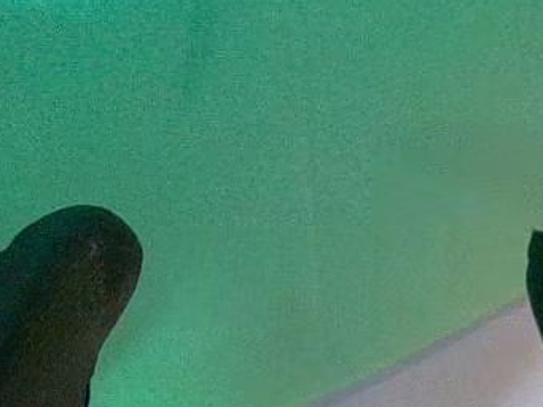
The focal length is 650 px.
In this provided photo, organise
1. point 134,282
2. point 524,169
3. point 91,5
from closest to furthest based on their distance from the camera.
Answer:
point 134,282 < point 91,5 < point 524,169

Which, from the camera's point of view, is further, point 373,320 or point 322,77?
point 373,320

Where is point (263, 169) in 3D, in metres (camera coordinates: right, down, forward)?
(-0.002, -0.010, 0.186)

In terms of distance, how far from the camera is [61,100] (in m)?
0.147

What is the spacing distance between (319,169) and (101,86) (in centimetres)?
7.3

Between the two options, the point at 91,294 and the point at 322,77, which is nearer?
the point at 91,294

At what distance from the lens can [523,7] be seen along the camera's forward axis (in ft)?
0.642

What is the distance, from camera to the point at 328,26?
0.550ft

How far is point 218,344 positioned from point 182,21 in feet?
0.382

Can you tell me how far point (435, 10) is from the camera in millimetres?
180

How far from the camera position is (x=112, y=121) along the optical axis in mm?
156

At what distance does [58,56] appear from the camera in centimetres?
14.1

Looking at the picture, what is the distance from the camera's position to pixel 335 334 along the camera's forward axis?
25.2cm

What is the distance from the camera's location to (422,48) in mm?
186

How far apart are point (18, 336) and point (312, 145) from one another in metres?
0.131

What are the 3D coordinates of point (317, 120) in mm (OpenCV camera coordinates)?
(13, -24, 184)

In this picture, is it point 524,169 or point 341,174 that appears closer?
point 341,174

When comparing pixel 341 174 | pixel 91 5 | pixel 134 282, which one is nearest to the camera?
pixel 134 282

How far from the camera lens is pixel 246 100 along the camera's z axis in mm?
170

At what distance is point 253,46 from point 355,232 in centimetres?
8.4

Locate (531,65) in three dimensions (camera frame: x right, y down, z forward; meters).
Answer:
(0.085, -0.045, 0.212)

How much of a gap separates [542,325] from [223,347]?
0.476 ft

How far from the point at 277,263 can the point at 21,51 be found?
0.106 metres
